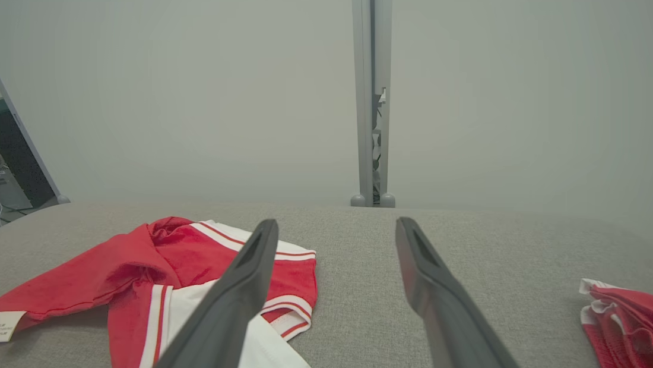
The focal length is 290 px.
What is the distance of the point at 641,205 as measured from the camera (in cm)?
62.5

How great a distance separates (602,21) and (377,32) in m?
0.408

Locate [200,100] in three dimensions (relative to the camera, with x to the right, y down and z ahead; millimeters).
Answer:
(-304, -201, 721)

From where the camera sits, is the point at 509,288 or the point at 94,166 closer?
the point at 509,288

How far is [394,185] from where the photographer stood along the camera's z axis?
2.423ft

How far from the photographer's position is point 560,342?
0.719ft

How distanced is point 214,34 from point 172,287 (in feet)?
1.926

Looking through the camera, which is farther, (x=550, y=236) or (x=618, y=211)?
(x=618, y=211)

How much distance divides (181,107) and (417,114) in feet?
1.860

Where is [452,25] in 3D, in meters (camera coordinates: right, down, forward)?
(0.241, -0.302, 0.566)

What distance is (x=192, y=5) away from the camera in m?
0.634

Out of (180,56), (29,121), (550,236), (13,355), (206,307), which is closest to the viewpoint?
(206,307)

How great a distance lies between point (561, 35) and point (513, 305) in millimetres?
545

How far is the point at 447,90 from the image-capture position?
616 millimetres

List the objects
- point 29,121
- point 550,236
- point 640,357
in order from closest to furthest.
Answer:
1. point 640,357
2. point 550,236
3. point 29,121

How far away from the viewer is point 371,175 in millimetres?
739

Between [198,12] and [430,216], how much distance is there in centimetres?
62.6

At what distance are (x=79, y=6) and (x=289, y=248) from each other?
777mm

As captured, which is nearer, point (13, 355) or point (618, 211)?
point (13, 355)

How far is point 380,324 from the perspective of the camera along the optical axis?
246 mm

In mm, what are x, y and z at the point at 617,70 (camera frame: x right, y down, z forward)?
(555, -218, 536)

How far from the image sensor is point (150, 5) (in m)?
0.647

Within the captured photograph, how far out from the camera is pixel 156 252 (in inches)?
10.55
